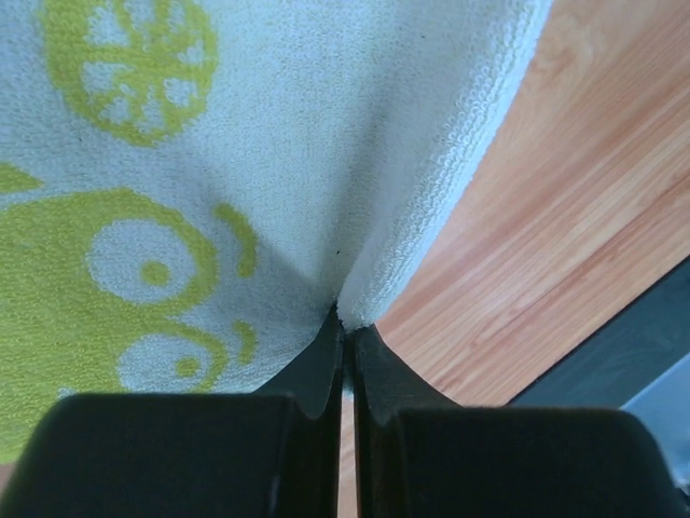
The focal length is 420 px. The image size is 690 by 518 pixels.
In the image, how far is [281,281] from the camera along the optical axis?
0.420ft

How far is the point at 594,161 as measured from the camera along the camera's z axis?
0.165 metres

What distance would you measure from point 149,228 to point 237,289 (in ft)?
0.102

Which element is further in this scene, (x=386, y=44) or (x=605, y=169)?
(x=605, y=169)

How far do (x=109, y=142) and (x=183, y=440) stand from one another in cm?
8.1

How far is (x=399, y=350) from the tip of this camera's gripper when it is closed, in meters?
0.042

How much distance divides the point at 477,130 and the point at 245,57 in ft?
0.178

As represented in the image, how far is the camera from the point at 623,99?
15.3 cm

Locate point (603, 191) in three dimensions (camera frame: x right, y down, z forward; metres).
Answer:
(0.107, -0.030, 0.178)

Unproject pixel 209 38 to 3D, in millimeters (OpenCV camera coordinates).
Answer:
(-30, -47, 87)

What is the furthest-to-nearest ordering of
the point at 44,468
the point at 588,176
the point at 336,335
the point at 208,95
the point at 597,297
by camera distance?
1. the point at 597,297
2. the point at 588,176
3. the point at 336,335
4. the point at 208,95
5. the point at 44,468

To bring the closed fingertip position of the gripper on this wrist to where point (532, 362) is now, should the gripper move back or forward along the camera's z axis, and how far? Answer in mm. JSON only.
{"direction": "forward", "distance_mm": 86}

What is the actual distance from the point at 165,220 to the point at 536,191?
13.1 centimetres

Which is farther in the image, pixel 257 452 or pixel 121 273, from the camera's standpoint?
pixel 121 273

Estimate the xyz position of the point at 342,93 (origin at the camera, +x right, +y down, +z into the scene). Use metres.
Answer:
(-0.002, -0.042, 0.104)

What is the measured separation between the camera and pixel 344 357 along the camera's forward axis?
4.06 inches

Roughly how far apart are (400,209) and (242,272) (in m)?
0.049

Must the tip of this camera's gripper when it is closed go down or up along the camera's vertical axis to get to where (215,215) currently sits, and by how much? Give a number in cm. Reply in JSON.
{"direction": "up", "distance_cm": 3.3}

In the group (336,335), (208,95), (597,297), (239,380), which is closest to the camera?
(208,95)

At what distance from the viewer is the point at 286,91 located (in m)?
0.099

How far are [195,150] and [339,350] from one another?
59mm

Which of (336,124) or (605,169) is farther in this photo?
(605,169)

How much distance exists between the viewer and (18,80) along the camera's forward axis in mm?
80

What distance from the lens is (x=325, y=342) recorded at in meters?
0.109

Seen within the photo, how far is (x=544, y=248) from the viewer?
0.600 ft

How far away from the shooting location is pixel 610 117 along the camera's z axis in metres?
0.155

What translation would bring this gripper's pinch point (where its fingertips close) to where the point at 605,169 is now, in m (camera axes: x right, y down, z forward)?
(0.104, -0.058, 0.021)
